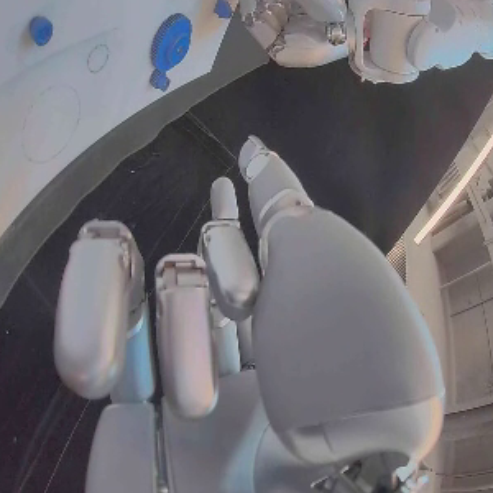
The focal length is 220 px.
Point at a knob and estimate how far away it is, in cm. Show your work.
Pixel: (171, 43)
Opposite edges: (161, 72), (181, 14)
Size in the image = sqrt((181 - 161)^2 + (72 - 14)^2) = 61 px
Real size ≈ 6.0 cm
Distance = focal length * real size / size in the image = 220 * 6.0 / 61 = 21.6 cm
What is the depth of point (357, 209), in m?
1.192
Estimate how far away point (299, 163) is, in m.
1.086
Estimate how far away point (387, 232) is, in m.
1.260
